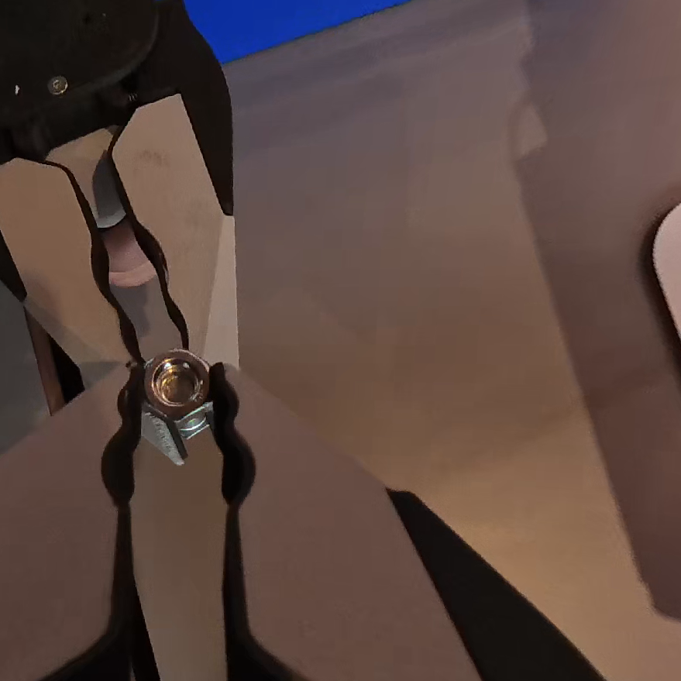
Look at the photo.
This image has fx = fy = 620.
From where the picture was taken, the spot at <65, 514> is about three inches away.
From where the picture was taken, the spot at <100, 67> is about seven inches away.
From where the picture was taken, the spot at <150, 460> is about eleven inches away.
